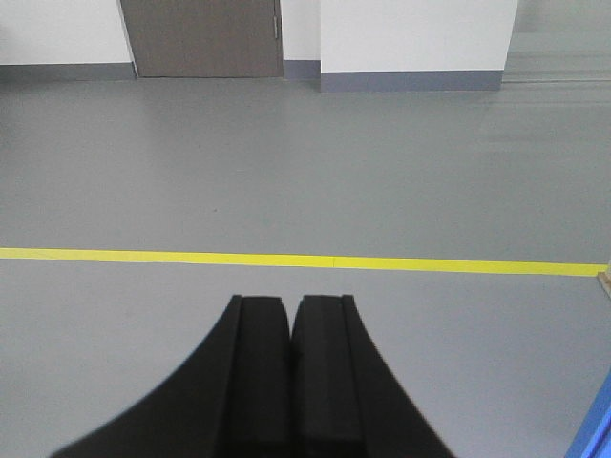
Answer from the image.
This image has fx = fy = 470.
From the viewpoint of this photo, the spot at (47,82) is 3.02 meters away.
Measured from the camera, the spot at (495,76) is 2.48 meters away.
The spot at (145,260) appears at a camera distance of 1.51 meters.
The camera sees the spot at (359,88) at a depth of 2.59 meters.
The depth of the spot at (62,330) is 1.28 meters.
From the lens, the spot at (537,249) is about 1.44 meters away.
